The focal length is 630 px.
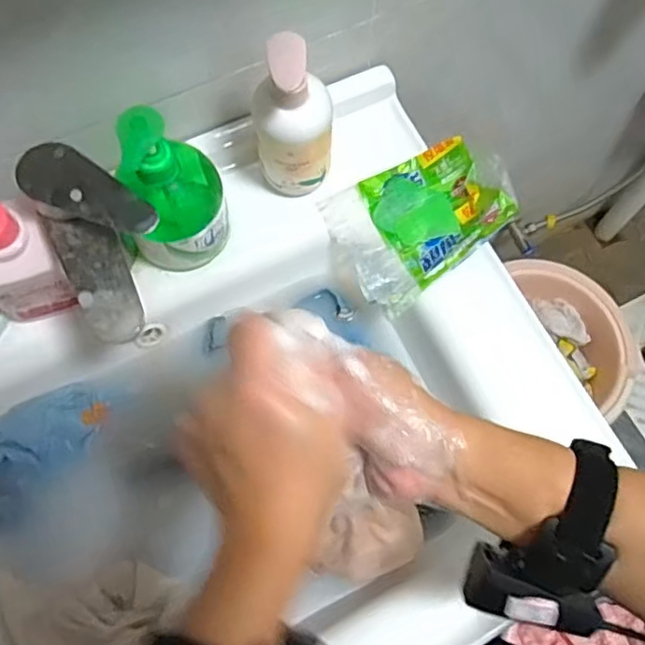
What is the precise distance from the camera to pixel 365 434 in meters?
0.308

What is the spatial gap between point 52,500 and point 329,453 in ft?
1.097

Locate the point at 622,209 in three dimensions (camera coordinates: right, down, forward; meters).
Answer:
(0.683, -0.256, 1.384)

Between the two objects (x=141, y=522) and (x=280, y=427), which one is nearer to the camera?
(x=280, y=427)

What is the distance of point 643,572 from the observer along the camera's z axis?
0.278m

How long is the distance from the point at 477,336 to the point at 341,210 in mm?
166

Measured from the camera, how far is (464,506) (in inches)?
12.15

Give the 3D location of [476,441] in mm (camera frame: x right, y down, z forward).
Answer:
(76, 58, 304)

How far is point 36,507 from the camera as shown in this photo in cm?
53.3

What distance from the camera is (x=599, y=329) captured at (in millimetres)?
1161

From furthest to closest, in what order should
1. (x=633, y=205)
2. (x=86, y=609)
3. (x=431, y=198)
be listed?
1. (x=633, y=205)
2. (x=431, y=198)
3. (x=86, y=609)

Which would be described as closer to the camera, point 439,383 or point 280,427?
point 280,427

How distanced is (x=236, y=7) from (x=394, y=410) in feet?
1.319

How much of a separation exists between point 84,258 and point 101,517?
0.741 ft

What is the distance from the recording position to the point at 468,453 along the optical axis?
0.303 m

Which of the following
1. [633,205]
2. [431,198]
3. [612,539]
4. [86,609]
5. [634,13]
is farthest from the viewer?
[633,205]

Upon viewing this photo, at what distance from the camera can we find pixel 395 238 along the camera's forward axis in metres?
0.558

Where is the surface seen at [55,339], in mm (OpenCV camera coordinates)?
(-225, 15, 547)

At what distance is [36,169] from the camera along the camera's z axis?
1.355 ft

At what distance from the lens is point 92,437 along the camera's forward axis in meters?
0.546

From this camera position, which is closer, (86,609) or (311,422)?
(311,422)

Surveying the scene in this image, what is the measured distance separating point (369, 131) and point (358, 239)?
0.120 metres

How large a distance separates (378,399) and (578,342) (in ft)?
3.331
